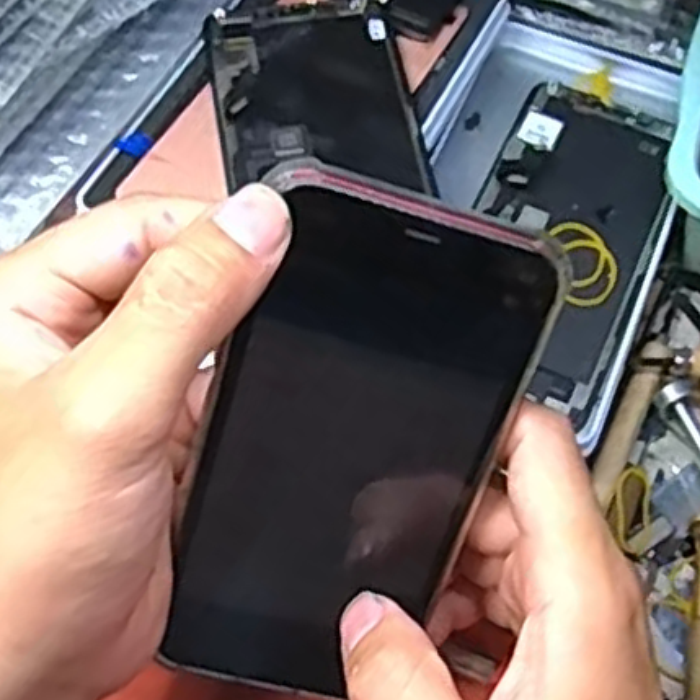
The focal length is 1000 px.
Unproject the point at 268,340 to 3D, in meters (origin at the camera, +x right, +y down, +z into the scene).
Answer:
(-0.020, -0.002, 0.249)

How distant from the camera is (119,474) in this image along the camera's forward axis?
0.211 meters

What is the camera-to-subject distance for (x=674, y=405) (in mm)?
383

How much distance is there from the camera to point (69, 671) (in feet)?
0.753

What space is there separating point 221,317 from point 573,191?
23.4 centimetres

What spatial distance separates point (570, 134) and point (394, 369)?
0.210m

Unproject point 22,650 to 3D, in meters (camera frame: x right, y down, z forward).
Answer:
(-0.069, 0.064, 0.216)

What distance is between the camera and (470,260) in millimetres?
242

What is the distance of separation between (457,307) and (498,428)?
0.035 m

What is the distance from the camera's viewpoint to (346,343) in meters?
0.252

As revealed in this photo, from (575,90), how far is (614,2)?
0.039 metres

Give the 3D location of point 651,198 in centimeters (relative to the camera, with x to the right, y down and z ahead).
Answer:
(12.5, -6.2, 40.7)

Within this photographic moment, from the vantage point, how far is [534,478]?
0.836ft

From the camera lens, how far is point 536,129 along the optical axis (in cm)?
42.2

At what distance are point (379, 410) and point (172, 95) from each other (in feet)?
0.622

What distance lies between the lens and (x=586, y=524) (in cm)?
24.8

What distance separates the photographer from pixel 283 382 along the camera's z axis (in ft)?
0.840
